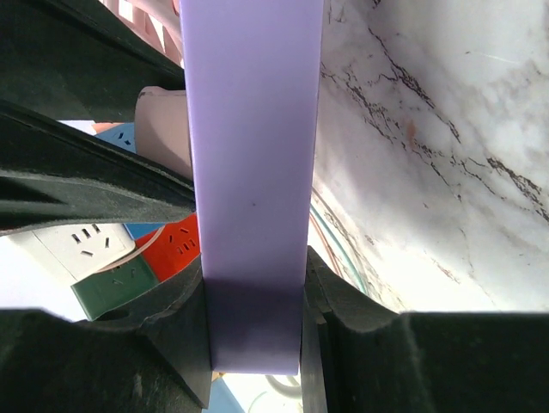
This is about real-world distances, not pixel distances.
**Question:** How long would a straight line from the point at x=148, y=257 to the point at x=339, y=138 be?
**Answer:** About 8 in.

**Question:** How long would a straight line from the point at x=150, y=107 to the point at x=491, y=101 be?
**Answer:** About 4 in.

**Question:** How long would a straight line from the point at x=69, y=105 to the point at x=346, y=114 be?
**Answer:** About 4 in.

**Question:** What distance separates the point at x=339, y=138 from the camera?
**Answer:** About 6 in.

